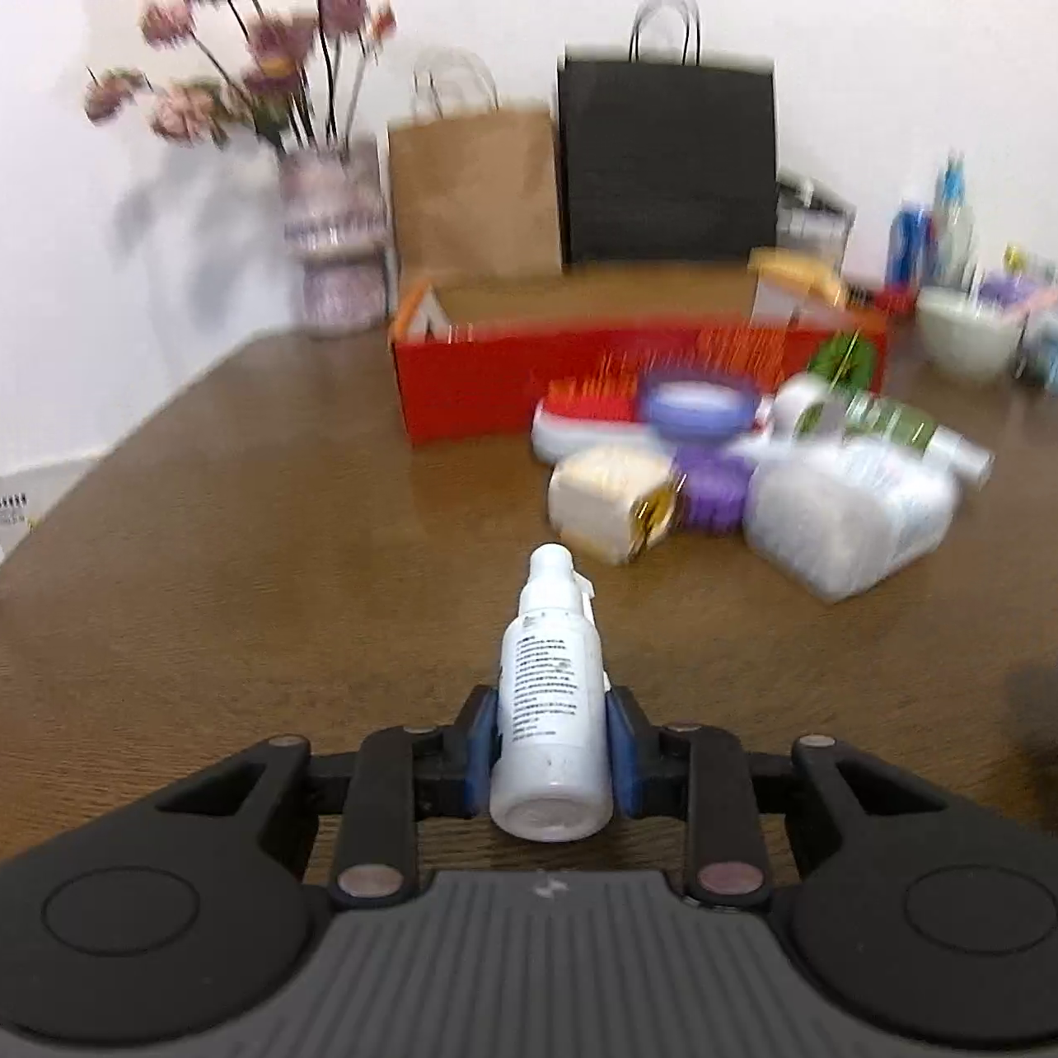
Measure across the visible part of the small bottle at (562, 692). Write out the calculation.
Real size: about 2.4 cm
Edges: (499, 692), (604, 692)
Size in the image = 604 - 499 = 105 px
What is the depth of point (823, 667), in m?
0.205
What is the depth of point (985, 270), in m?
0.755
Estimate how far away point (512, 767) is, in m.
0.122
